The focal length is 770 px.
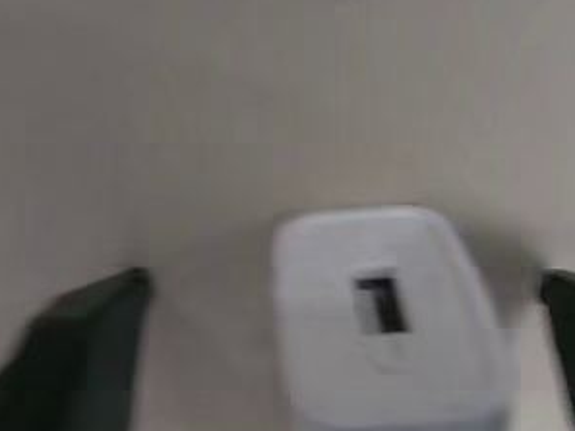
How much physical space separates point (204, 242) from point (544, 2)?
0.159 feet

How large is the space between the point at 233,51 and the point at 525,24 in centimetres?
3.2

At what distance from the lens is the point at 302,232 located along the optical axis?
0.314 ft

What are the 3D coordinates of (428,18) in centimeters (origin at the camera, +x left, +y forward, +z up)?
(-1.5, 8.2, 2.1)

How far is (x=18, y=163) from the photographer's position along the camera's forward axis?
88mm

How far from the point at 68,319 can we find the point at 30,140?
0.021m

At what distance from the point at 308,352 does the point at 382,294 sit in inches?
0.46

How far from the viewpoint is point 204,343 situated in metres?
0.106

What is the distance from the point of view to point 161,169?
0.299 ft

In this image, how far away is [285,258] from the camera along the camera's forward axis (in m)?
0.094

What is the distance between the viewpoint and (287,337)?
3.44 inches

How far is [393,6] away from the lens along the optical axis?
0.081 m

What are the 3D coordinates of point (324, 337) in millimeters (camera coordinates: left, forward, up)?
(-4, 87, -14)

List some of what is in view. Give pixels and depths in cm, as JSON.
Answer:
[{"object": "white charger", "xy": [392, 389], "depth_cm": 8.2}]

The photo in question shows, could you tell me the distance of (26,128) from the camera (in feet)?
0.281
